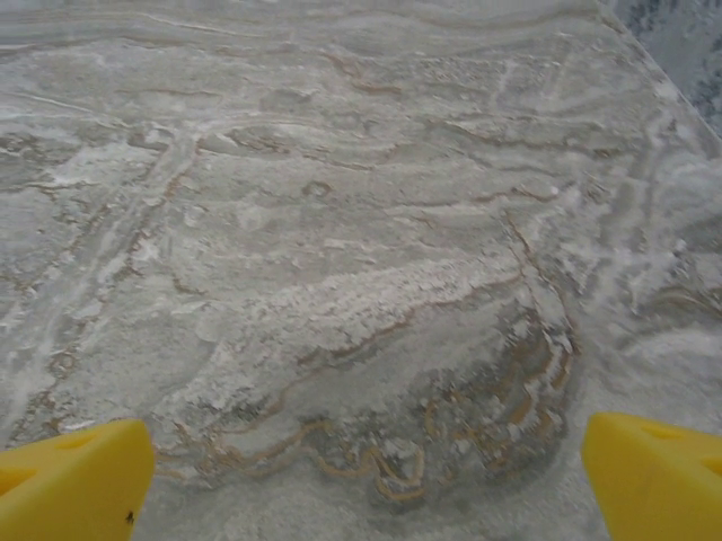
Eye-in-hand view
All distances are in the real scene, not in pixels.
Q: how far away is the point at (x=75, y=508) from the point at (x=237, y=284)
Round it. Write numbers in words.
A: five inches
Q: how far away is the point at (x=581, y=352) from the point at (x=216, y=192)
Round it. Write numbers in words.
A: seven inches
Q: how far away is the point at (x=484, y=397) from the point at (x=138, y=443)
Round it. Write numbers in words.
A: five inches
